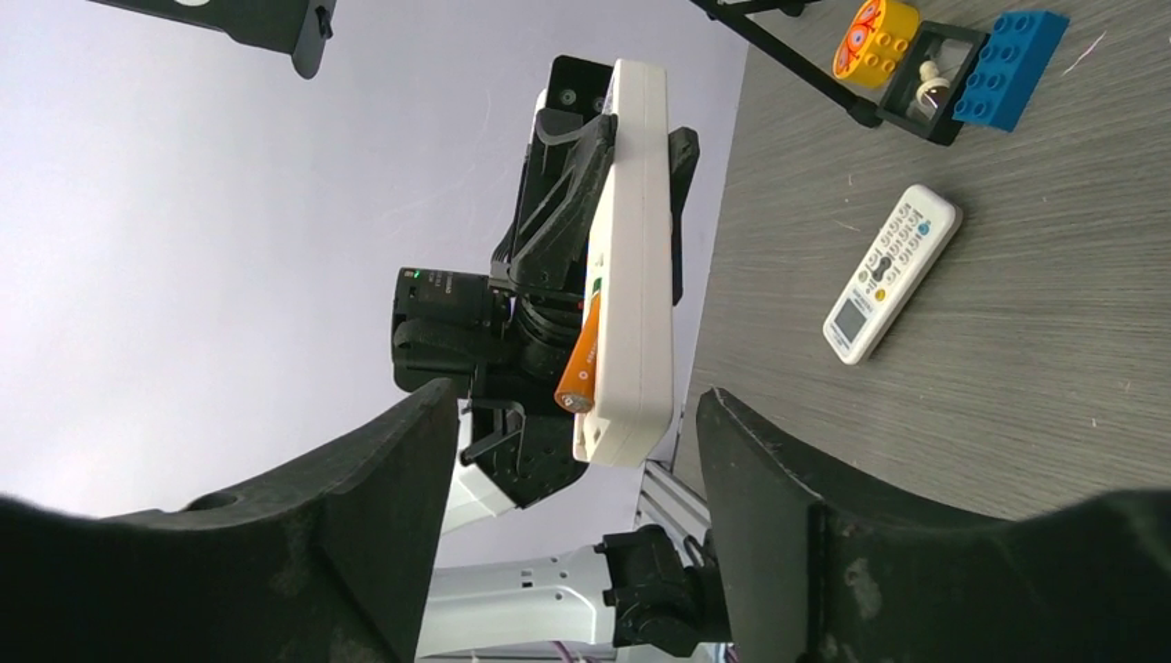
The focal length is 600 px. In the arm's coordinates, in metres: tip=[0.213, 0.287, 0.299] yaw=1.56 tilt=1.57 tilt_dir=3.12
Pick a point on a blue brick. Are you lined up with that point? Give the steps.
Blue brick: at (1018, 49)
Where the gripper would land, going straight down: (583, 402)
Error right in the picture ≈ 0.041 m
Error up in the picture ≈ 0.267 m
Picture right, in the arm's axes = (cos(yaw), sin(yaw)) = (cos(1.56), sin(1.56)) = (0.011, 1.000)
Picture up, in the arm's axes = (-sin(yaw), cos(yaw)) = (-1.000, 0.011)
Move = error right · picture right + error up · picture up = 0.041 · (0.011, 1.000) + 0.267 · (-1.000, 0.011) = (-0.267, 0.044) m
Target = tip + move = (0.213, 0.287) + (-0.267, 0.044) = (-0.054, 0.331) m
Distance to move = √((-0.267)² + 0.044²) = 0.271 m
Lined up (within 0.02 m)? 0.271 ≥ 0.02, so no
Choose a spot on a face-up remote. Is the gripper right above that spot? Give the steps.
Face-up remote: at (920, 224)
Where the gripper would land, going straight down: (583, 402)
Error right in the picture ≈ -0.060 m (measured parallel to the ground, though from here the point appears right of the landing spot)
Error up in the picture ≈ 0.225 m
Picture right, in the arm's axes = (cos(yaw), sin(yaw)) = (cos(1.56), sin(1.56)) = (0.011, 1.000)
Picture up, in the arm's axes = (-sin(yaw), cos(yaw)) = (-1.000, 0.011)
Move = error right · picture right + error up · picture up = -0.060 · (0.011, 1.000) + 0.225 · (-1.000, 0.011) = (-0.226, -0.058) m
Target = tip + move = (0.213, 0.287) + (-0.226, -0.058) = (-0.013, 0.229) m
Distance to move = √((-0.226)² + (-0.058)²) = 0.233 m
Lined up (within 0.02 m)? 0.233 ≥ 0.02, so no
